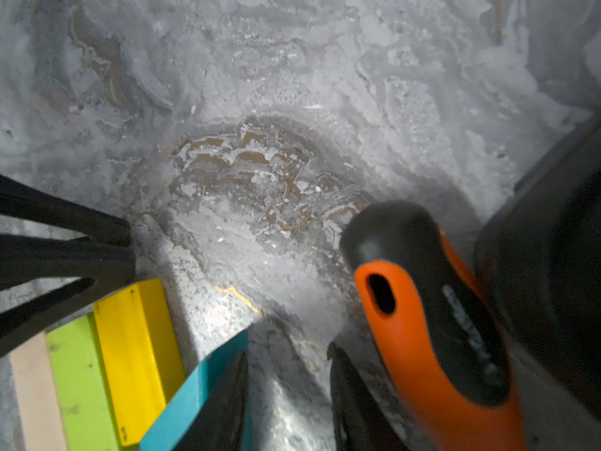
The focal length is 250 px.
Q1. I want to know how far point 458,195 is from the camera. Measure in inches. No need to be exact.
A1. I'd say 4 inches.

Q2. I'd like the distance from the camera to point 194,90. Measure in inches. No need to be exact.
A2. The depth is 5 inches.

Q3. Point 533,28 and point 159,289: how much farther off is the second one (inches)? No need to be exact.
A3. 1 inch more distance.

Q4. Let me know the depth of point 165,102. Measure in inches. No need to be exact.
A4. I'd estimate 5 inches.

Q5. What is the depth value of point 99,383 (inches)? No need to be exact.
A5. Point 99,383 sits about 4 inches away.

Q6. I want to know how far point 228,184 is from the camera. Measure in inches. No need to be exact.
A6. Roughly 4 inches from the viewpoint.

